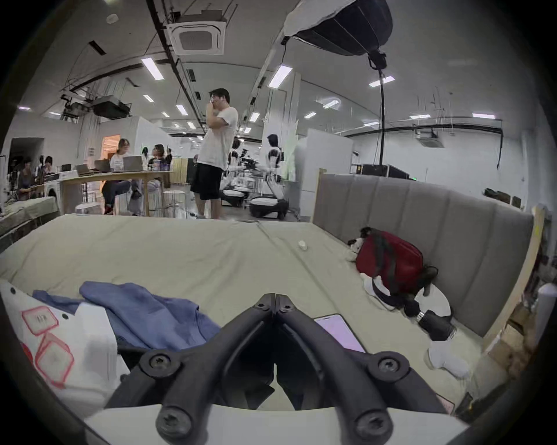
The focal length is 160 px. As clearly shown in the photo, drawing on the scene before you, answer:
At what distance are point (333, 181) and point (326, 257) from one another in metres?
0.48

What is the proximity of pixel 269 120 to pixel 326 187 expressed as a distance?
5.49m

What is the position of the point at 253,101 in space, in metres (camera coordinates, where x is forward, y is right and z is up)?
(5.664, -1.075, 5.088)

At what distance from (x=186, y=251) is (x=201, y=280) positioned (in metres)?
0.18

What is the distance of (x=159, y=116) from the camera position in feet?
17.74

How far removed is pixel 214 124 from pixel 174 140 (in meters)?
7.70

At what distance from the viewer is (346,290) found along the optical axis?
0.42 meters

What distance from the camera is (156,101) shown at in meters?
4.52

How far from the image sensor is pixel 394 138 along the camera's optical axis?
16.497ft

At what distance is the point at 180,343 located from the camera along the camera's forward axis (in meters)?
0.19

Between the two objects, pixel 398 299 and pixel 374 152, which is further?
pixel 374 152

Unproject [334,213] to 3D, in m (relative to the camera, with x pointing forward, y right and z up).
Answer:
(0.871, 0.306, 0.052)

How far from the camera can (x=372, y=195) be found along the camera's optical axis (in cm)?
61.9

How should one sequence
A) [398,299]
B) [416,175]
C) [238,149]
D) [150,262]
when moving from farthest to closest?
[416,175] → [238,149] → [150,262] → [398,299]

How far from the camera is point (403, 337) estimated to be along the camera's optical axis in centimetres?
23.6

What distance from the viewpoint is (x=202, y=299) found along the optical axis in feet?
1.06

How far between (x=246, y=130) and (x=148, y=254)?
8.53m

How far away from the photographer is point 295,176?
11.325 feet

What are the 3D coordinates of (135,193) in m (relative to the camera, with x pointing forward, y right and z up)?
(1.805, -2.094, 0.421)

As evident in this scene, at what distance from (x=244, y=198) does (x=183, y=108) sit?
17.799 ft

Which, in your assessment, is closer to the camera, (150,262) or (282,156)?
(150,262)

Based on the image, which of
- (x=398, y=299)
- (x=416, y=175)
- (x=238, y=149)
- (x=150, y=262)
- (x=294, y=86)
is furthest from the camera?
(x=294, y=86)

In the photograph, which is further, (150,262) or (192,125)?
(192,125)
